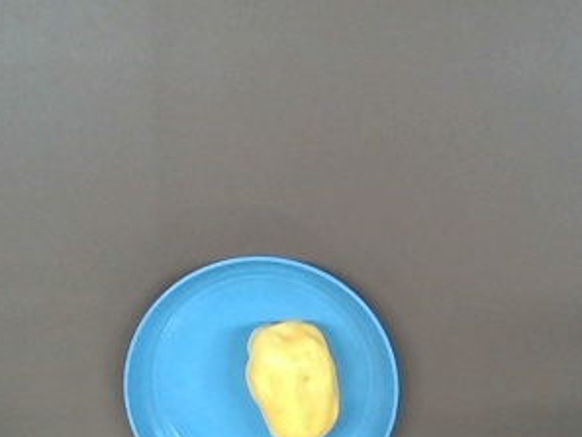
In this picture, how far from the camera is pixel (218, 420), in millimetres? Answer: 554 mm
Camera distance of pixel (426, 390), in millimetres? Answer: 553 mm
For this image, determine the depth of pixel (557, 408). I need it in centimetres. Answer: 55.1 cm
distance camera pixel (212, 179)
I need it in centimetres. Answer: 54.3 cm
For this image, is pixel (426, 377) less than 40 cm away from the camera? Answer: No
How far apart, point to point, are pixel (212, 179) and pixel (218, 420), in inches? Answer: 7.0 in
